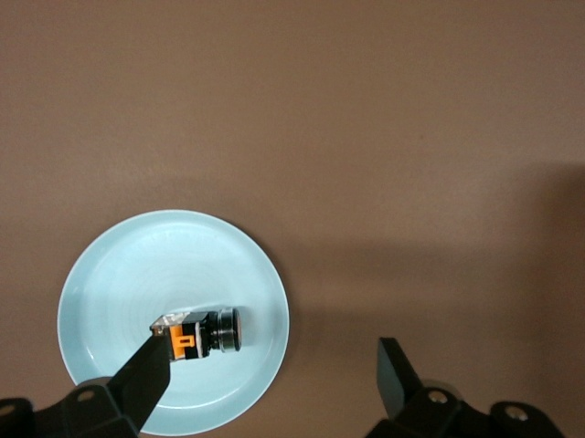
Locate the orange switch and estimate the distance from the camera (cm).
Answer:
[196, 336], 26.9 cm

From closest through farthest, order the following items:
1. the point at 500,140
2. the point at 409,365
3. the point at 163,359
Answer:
the point at 409,365
the point at 163,359
the point at 500,140

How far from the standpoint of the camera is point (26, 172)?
296 millimetres

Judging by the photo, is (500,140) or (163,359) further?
(500,140)

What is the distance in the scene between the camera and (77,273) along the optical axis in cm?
28.3

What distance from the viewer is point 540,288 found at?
324 mm

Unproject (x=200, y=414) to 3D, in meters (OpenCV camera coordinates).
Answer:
(-0.080, 0.162, 0.297)

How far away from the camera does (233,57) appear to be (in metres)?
0.30

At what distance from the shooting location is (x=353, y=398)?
0.32 meters

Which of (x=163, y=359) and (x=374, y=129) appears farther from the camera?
(x=374, y=129)

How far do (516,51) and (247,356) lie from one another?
14.38 inches

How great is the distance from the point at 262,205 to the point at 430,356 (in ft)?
0.67

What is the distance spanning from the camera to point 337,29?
31.0 cm

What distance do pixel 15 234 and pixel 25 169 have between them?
5.5 cm

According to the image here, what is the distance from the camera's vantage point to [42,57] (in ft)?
0.97

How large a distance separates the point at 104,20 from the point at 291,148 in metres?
0.19

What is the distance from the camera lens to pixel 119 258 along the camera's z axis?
0.30 m

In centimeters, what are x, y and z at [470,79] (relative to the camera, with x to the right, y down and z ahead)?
(15.8, -13.0, 31.8)
